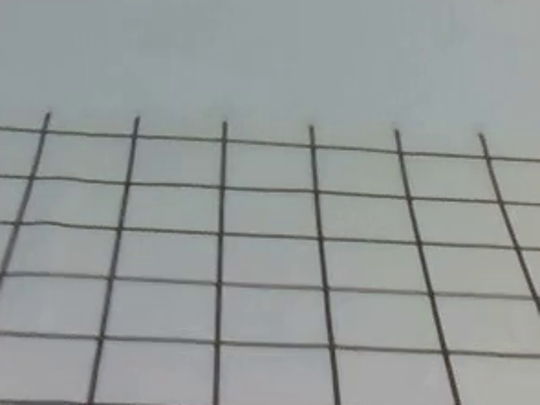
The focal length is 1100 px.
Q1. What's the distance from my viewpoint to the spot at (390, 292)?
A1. 497 millimetres.

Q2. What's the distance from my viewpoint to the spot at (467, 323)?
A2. 486 millimetres.

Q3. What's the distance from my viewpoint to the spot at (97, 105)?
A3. 598 millimetres.

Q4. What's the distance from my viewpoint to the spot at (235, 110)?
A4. 604 millimetres.

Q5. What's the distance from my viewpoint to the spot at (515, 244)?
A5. 535 millimetres.

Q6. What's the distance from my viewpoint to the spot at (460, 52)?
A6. 589 millimetres.

